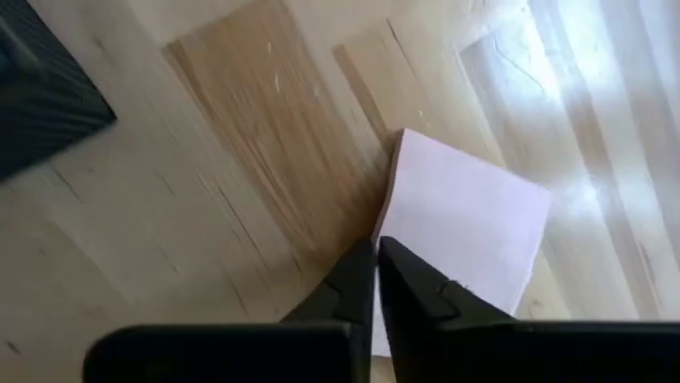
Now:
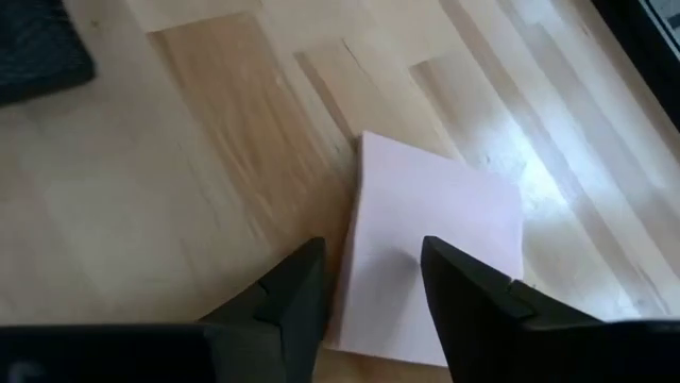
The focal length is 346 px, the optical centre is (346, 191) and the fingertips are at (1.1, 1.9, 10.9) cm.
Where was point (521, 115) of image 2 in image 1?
[576, 112]
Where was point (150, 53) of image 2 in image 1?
[168, 75]
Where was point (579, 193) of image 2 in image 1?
[614, 199]
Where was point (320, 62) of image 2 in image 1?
[360, 57]
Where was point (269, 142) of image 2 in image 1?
[308, 167]
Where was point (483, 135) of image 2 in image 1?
[529, 134]
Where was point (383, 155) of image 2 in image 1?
[419, 159]
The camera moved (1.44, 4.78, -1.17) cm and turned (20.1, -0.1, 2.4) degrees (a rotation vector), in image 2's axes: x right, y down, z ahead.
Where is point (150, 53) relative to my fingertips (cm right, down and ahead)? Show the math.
Same point in image 1: (168, 75)
Lens distortion: small
With the camera's turn undone = (168, 75) rotated by (-20.1, 0.1, -2.4) degrees = (175, 208)
Parallax in y = 208 - 53 = 155 px
Pixels from centre = 208 - 191 = 17 px
Depth = (focal length · move down - pixels from centre · move ahead) / parallax = (346 · 4.78 - 17 · (-1.17)) / 155 = (1653.88 - (-19.89)) / 155 = 1673.77 / 155 = 10.8 cm
Right of the camera = (x - centre x) · depth / focal length = (150 - 346) · 10.8 / 346 = -6.1 cm
Down from the camera = (y - centre y) · depth / focal length = (53 - 191) · 10.8 / 346 = -4.3 cm
Offset = (right, down, depth) - fingertips = (-6.1, -4.3, 10.8) - (1.1, 1.9, 10.9) = (-7.2, -6.2, -0.1) cm
Between the fingers? no
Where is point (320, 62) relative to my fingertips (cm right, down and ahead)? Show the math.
Same point in image 1: (360, 57)
Lens distortion: small
With the camera's turn undone = (360, 57) rotated by (-20.1, 0.1, -2.4) degrees = (357, 184)
Parallax in y = 184 - 62 = 122 px
Pixels from centre = 184 - 191 = -7 px
Depth = (focal length · move down - pixels from centre · move ahead) / parallax = (346 · 4.78 - (-7) · (-1.17)) / 122 = (1653.88 - 8.19) / 122 = 1645.69 / 122 = 13.5 cm
Right of the camera = (x - centre x) · depth / focal length = (320 - 346) · 13.5 / 346 = -1.0 cm
Down from the camera = (y - centre y) · depth / focal length = (62 - 191) · 13.5 / 346 = -5.0 cm
Offset = (right, down, depth) - fingertips = (-1.0, -5.0, 13.5) - (1.1, 1.9, 10.9) = (-2.1, -6.9, 2.6) cm
Between the fingers? no
